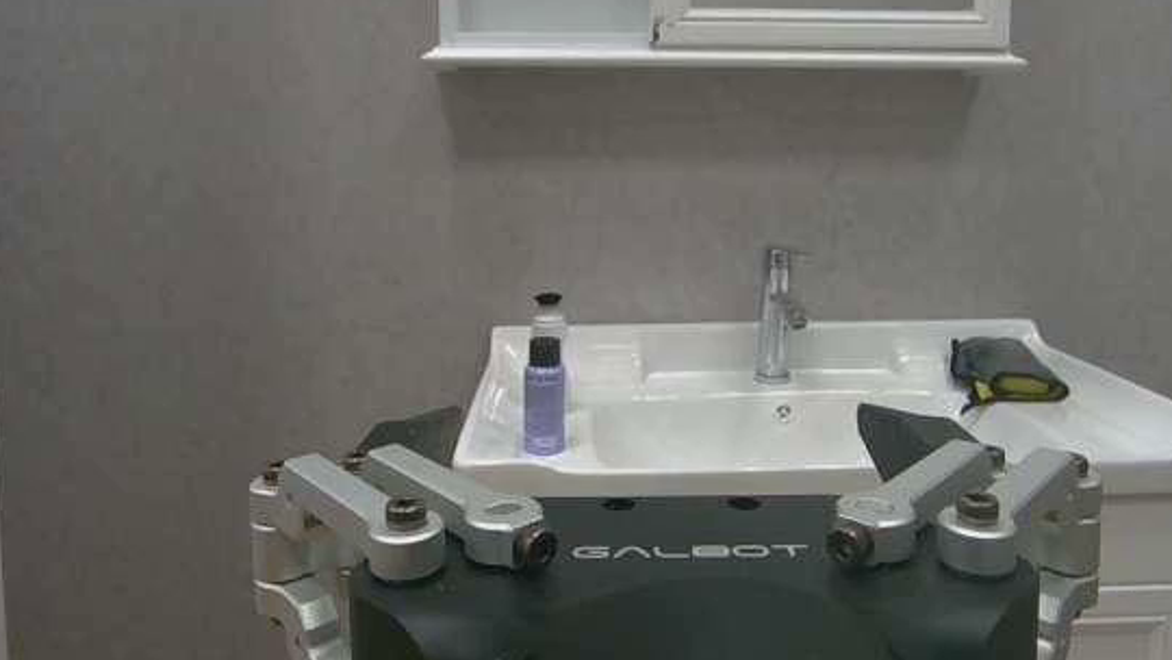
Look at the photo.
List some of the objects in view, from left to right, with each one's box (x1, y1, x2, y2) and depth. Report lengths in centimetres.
1. purple bottle: [523, 337, 566, 456], 89.3 cm
2. chrome faucet: [755, 248, 807, 384], 115.8 cm
3. black yellow pouch: [951, 339, 1070, 412], 112.1 cm

